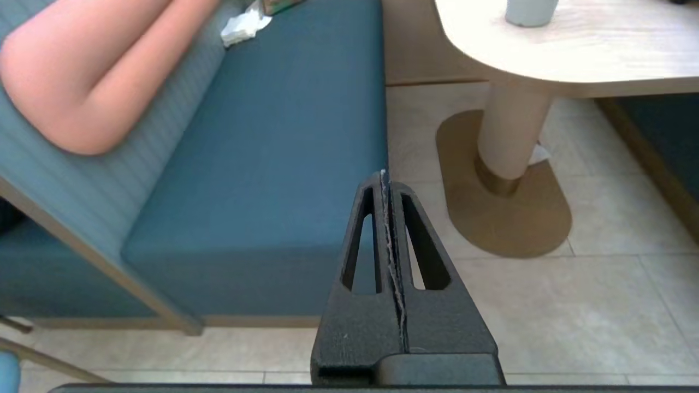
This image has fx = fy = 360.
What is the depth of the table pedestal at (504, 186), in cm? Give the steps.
Real size ≈ 47.6 cm
Opposite edges: (489, 95), (517, 257)
Size in pixels = √((517 − 489)² + (257 − 95)²) = 164 px
Depth = focal length × real size / size in pixels = 360 × 47.6 / 164 = 104.5 cm
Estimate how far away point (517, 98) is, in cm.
92.8
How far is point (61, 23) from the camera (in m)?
0.520
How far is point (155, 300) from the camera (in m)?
0.761
